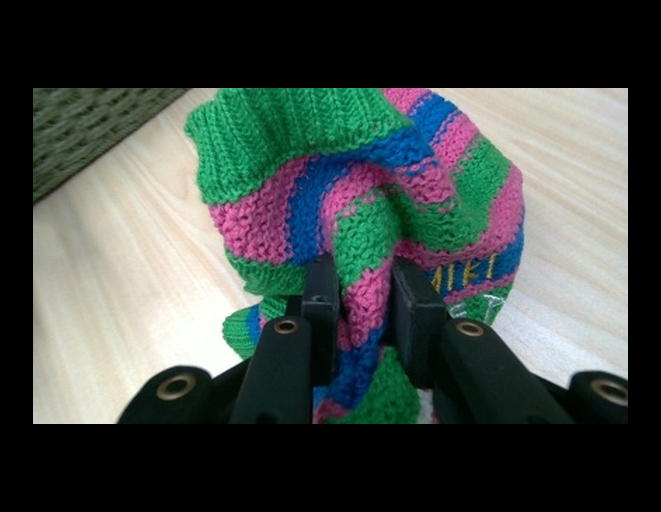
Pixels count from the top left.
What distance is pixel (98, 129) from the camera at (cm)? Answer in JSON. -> {"value_cm": 25.7}
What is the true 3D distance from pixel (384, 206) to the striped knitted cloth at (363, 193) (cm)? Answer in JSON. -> {"value_cm": 0.7}
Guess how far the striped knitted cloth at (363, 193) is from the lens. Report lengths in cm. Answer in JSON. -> {"value_cm": 8.8}
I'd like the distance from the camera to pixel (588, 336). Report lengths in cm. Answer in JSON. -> {"value_cm": 14.5}
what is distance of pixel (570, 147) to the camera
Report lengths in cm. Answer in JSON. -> {"value_cm": 18.2}
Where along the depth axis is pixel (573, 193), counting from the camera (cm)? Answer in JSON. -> {"value_cm": 17.2}
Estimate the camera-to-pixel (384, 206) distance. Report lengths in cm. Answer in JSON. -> {"value_cm": 8.9}
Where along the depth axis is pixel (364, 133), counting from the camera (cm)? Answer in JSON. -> {"value_cm": 7.8}
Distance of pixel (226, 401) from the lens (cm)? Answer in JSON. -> {"value_cm": 6.3}
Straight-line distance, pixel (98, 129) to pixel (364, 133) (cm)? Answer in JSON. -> {"value_cm": 28.4}
